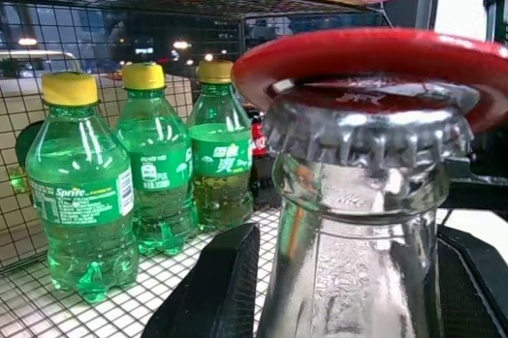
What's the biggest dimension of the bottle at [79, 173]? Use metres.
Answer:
about 0.158 m
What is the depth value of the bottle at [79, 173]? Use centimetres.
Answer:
about 24.8 cm
